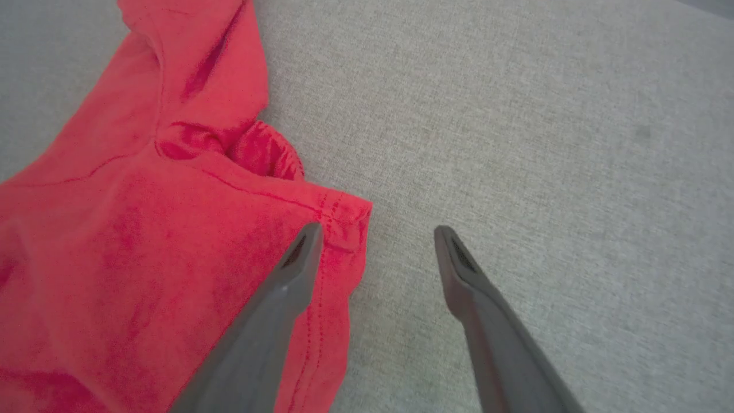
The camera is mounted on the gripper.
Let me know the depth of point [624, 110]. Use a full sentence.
The distance from the camera to point [624, 110] comes out to 162mm.

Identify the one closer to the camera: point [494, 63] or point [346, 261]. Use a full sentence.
Between point [346, 261] and point [494, 63], the nearer to the camera turns out to be point [346, 261].

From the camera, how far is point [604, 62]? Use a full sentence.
Looking through the camera, point [604, 62] is about 173mm away.

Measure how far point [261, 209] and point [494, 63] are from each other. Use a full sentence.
Measured in 3D, the distance from point [261, 209] to point [494, 63] is 161mm.

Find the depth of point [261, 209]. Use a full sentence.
In camera coordinates, point [261, 209] has a depth of 110mm.

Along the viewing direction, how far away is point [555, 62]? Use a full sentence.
Point [555, 62] lies at roughly 173mm from the camera.

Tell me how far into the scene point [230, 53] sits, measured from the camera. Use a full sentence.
From the lens, point [230, 53] is about 149mm away.

